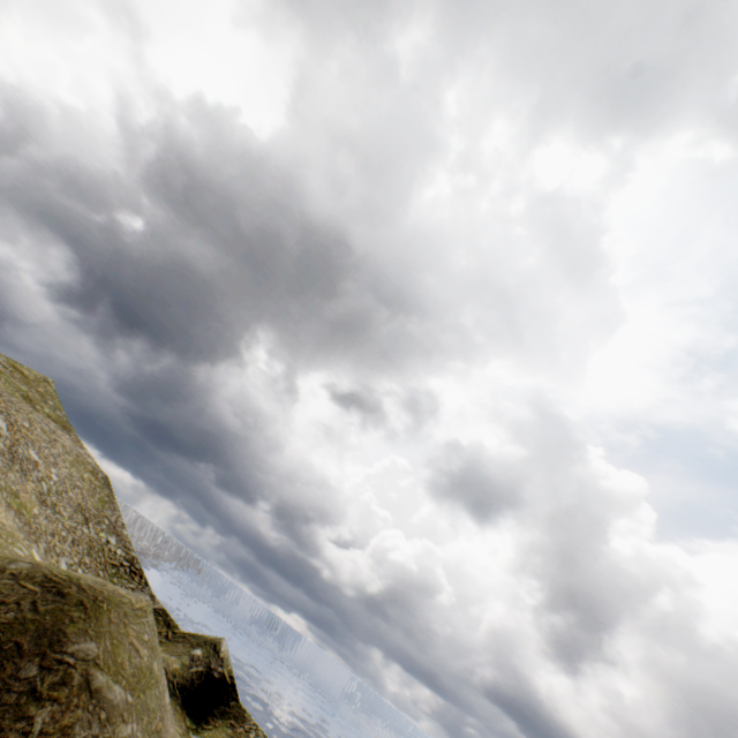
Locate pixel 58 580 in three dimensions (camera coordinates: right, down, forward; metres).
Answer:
(-15.73, 10.71, 18.67)

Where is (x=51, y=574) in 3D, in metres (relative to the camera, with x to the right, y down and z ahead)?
(-16.37, 10.61, 19.02)

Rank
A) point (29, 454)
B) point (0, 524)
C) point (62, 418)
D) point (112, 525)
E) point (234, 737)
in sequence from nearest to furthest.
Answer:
point (0, 524)
point (234, 737)
point (29, 454)
point (112, 525)
point (62, 418)

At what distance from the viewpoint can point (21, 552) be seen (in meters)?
24.6

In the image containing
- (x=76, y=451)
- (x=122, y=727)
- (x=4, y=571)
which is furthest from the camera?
(x=76, y=451)

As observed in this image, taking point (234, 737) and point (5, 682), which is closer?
point (5, 682)

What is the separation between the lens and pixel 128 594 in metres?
20.8

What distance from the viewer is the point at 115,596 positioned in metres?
19.7

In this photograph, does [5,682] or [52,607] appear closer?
[5,682]

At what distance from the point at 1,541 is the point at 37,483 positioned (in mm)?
15605

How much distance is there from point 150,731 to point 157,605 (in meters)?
27.7

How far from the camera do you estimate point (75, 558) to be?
36.5 metres

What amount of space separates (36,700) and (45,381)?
232 ft

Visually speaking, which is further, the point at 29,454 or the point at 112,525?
the point at 112,525

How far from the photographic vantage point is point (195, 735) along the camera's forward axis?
28969mm

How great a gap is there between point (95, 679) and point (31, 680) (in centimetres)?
230

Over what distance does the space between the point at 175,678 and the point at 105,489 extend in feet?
94.8

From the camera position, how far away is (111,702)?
1564 cm

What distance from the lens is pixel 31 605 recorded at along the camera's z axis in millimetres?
16469

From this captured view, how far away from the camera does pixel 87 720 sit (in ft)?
47.2

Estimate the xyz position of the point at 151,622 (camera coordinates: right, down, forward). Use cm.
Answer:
(-1220, 1421, 2072)

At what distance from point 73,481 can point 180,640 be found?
73.5ft

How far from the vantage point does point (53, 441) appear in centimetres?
4503
